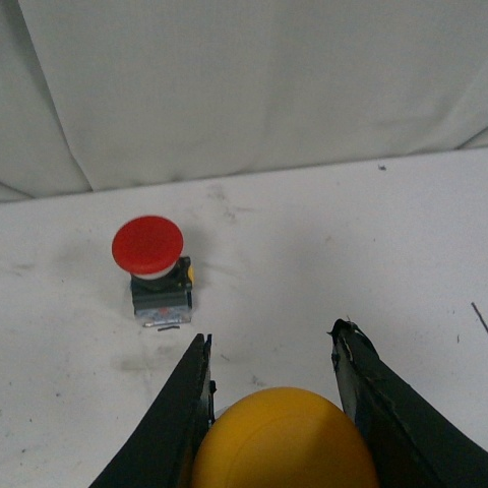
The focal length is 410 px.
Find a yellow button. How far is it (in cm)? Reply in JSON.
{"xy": [284, 443], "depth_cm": 7.0}
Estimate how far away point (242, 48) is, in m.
0.231
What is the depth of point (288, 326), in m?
0.268
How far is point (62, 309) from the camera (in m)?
0.278
